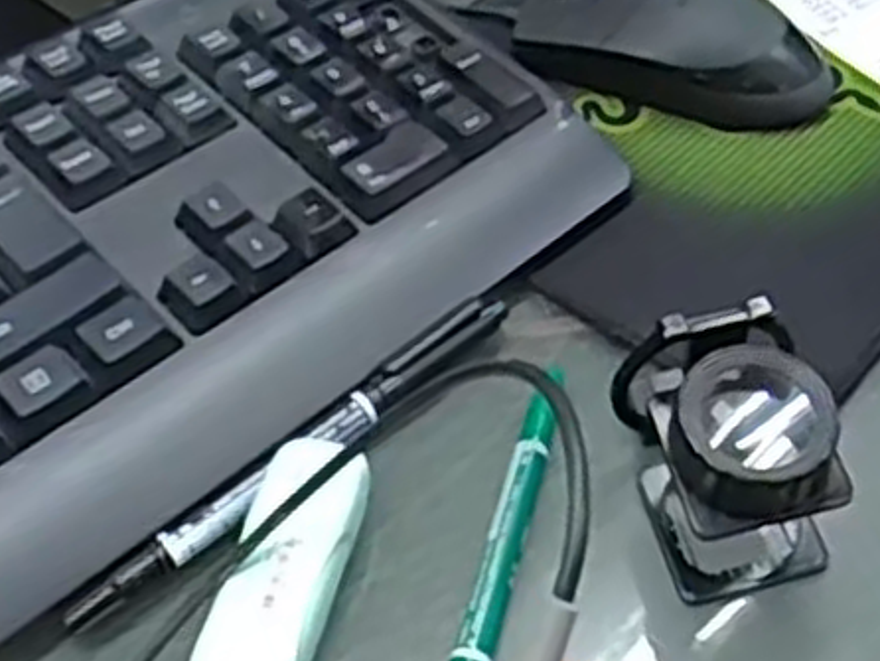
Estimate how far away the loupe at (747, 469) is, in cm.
33.0
